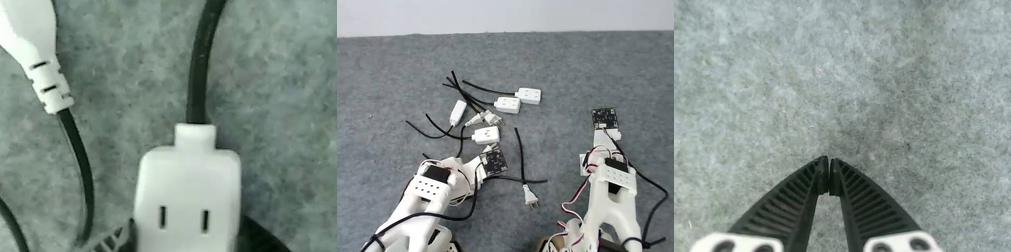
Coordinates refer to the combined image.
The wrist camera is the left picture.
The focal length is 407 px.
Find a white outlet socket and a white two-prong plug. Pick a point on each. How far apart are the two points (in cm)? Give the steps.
White outlet socket: pixel (186, 251), depth ≈ 11.3 cm
White two-prong plug: pixel (10, 6), depth ≈ 10.7 cm
Gap across the image ≈ 8.0 cm
Depth gap = 11.3 − 10.7 = 0.6 cm
Total distance = √(gap across the image² + depth gap²) = √(8.0² + 0.6²) = 8.0 cm
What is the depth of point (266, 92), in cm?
11.9
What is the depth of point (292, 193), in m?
0.125
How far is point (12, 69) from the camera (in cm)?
13.0
